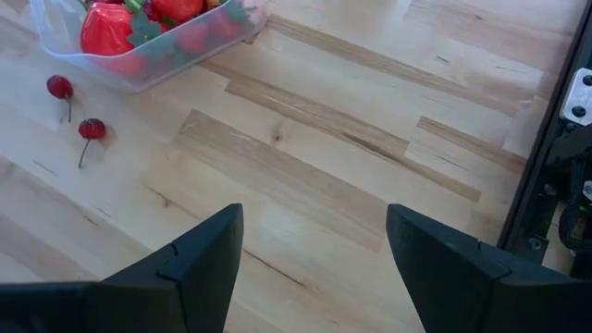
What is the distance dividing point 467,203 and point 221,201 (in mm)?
215

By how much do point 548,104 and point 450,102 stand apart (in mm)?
84

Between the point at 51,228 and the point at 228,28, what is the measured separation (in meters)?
0.257

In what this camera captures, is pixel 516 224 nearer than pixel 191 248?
No

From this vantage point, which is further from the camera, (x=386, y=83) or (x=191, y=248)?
(x=386, y=83)

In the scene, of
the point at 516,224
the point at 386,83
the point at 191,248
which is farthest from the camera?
the point at 386,83

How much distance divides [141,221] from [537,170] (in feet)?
1.104

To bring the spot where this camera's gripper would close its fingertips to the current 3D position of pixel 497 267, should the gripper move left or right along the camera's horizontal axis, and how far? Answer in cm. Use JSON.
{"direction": "right", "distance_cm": 3.2}

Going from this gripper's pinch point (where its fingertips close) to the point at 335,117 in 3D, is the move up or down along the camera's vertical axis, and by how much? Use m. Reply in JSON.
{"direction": "up", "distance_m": 0.064}

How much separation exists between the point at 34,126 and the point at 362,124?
1.116ft

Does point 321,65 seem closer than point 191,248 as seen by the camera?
No

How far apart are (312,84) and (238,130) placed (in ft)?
0.280

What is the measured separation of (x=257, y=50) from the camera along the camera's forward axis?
0.313 meters

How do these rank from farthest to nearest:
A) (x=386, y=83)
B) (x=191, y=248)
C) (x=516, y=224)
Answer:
(x=386, y=83) → (x=516, y=224) → (x=191, y=248)

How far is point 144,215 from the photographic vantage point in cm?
28.0

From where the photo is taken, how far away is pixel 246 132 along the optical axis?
291 millimetres

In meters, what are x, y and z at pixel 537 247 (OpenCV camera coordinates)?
(0.185, 0.062, 0.227)

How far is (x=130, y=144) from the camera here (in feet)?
0.984

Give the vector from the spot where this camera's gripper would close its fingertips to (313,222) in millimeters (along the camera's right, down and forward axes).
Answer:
(6, 31, 155)

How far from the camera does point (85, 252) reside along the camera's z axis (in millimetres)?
277

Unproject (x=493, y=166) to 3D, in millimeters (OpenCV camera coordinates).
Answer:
(173, 1, 260)

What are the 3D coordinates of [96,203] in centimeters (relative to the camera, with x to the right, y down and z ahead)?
(-19.0, 3.7, 28.8)

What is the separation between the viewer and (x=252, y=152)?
28.6 cm

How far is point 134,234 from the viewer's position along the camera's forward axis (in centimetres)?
27.7

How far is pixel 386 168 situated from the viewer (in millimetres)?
269

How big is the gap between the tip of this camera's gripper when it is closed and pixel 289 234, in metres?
0.160

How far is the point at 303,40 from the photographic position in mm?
310
